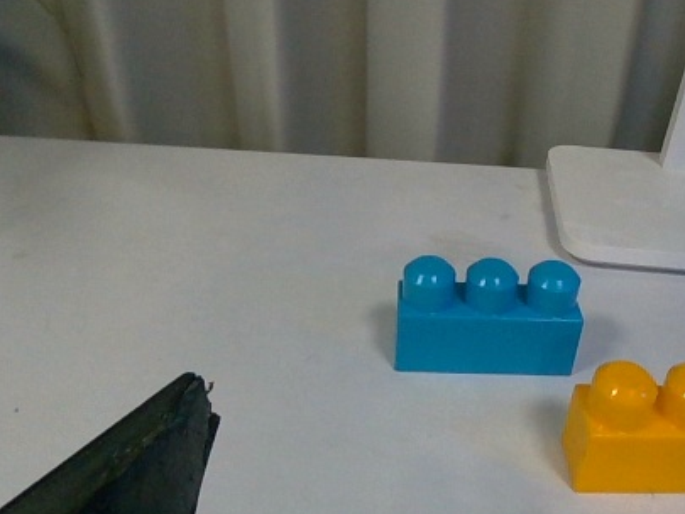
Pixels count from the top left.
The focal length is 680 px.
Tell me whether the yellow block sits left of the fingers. no
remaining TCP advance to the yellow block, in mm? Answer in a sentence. Looking down the gripper's axis, the fingertips are behind the yellow block by 132mm.
